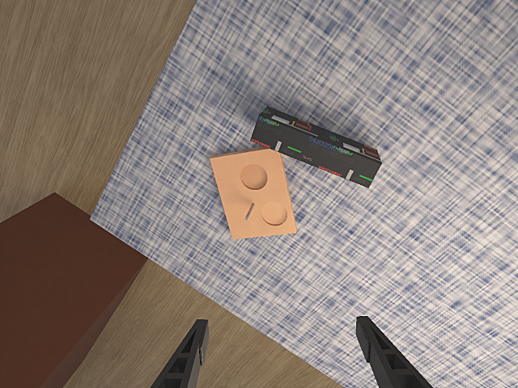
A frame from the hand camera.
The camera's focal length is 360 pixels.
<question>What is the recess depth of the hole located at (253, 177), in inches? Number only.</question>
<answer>0.2</answer>
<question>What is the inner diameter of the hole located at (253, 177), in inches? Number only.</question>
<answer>1.5</answer>
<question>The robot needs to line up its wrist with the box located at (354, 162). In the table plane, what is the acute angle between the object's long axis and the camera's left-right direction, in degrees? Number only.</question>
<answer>19</answer>
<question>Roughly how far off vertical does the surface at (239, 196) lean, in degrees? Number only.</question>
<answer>90</answer>
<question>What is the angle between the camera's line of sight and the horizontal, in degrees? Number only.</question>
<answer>64</answer>
